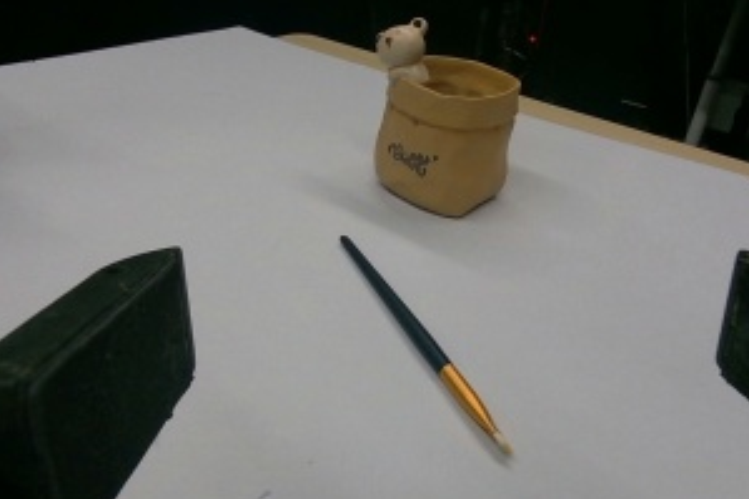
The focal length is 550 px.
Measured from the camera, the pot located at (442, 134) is 0.304 m away.
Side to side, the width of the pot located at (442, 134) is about 0.079 m.
